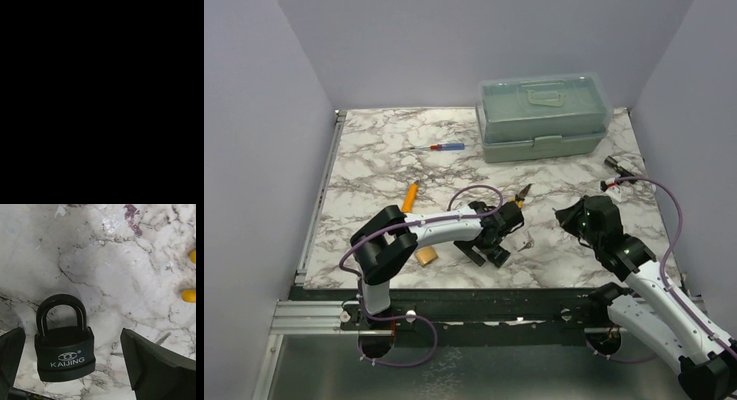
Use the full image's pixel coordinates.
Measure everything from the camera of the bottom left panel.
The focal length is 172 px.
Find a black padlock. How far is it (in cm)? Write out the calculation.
Position in the image: (65, 353)
Endpoints: (34, 339), (93, 336)
Size in the image = √((93 - 34)² + (339 - 336)²) = 59 px
Actual size ≈ 5.2 cm
Depth = focal length × actual size / size in the image = 172 × 5.2 / 59 = 15.2 cm
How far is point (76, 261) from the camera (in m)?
0.127
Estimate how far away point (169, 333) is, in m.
0.208
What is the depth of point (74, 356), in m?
0.152
